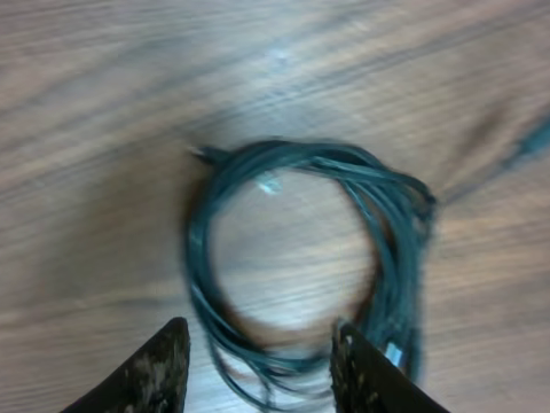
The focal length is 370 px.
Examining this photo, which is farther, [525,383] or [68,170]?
[525,383]

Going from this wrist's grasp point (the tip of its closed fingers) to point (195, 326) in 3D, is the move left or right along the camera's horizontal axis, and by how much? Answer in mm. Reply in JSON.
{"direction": "left", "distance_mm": 42}

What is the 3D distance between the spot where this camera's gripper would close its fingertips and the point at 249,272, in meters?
0.11

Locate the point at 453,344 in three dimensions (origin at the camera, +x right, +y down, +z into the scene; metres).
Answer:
(0.115, 0.089, 0.241)

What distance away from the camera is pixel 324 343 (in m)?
0.23

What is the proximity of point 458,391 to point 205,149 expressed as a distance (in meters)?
0.23

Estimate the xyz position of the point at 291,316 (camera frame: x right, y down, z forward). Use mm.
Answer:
(9, 64, 217)

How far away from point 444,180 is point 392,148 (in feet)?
0.12

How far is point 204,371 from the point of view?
215mm

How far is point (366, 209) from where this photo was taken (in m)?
0.21

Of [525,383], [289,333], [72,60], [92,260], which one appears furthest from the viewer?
[525,383]

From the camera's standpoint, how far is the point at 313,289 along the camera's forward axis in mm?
216

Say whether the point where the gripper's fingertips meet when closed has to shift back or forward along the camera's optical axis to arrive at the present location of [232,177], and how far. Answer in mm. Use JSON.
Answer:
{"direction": "forward", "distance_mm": 96}

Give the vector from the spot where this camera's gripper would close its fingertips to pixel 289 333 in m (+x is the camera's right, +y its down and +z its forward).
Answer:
(0.012, 0.041, 0.124)

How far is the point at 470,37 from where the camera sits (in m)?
0.20

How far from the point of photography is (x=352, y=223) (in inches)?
8.33

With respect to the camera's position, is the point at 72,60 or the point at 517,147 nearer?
the point at 72,60

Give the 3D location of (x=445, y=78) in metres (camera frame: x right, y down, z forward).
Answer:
(0.092, -0.069, 0.204)

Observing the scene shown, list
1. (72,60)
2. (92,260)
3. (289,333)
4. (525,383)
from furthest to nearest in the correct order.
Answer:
1. (525,383)
2. (289,333)
3. (92,260)
4. (72,60)

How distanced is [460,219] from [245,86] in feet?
0.48

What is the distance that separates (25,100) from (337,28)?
15.5 cm

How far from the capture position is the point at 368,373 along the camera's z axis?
0.07 m

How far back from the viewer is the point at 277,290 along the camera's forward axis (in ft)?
0.70

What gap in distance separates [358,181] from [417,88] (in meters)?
0.06

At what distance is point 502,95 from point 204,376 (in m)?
0.23

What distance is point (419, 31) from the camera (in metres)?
0.20

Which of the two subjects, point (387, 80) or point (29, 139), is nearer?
point (29, 139)
